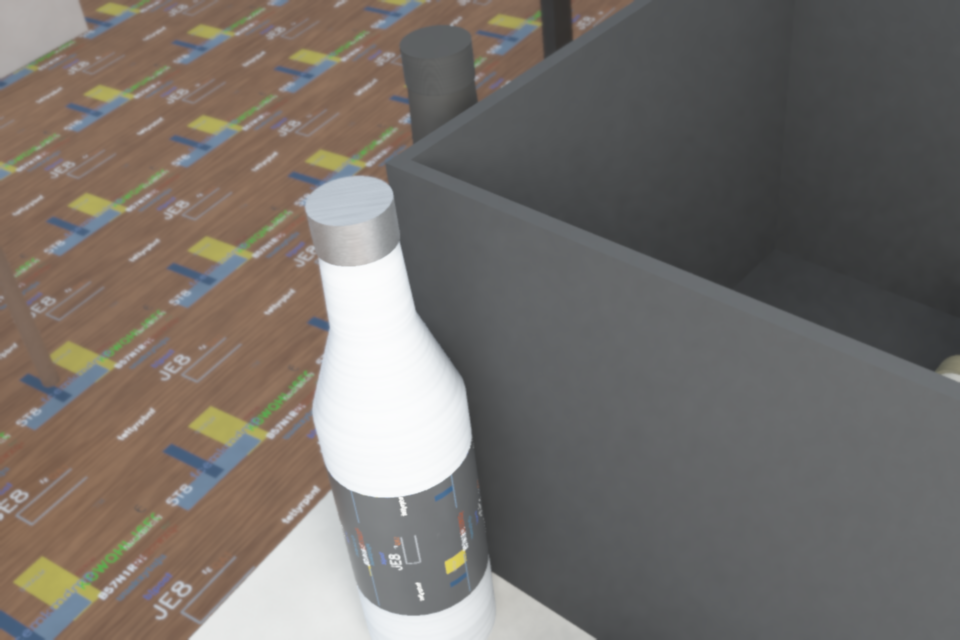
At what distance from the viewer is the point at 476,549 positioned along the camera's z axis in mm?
489

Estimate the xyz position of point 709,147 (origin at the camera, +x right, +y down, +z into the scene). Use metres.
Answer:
(0.120, -0.090, 0.606)

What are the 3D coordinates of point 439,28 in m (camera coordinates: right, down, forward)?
(-0.017, -0.122, 0.488)

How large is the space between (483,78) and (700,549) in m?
2.177

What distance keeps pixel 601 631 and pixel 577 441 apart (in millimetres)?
116

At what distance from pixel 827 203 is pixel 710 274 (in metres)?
0.082

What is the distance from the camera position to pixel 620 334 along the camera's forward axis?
39.1 centimetres

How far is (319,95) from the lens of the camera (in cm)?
252.9

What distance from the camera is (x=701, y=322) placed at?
1.185ft

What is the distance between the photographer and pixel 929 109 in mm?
600

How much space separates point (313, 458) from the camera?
1682 millimetres

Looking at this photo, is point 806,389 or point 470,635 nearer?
point 806,389

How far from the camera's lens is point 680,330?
1.213ft

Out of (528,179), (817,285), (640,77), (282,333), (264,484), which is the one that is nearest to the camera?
(528,179)

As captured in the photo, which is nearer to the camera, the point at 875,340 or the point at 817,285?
the point at 875,340

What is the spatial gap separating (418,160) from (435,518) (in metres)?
0.140

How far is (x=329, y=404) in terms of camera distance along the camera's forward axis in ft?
1.419
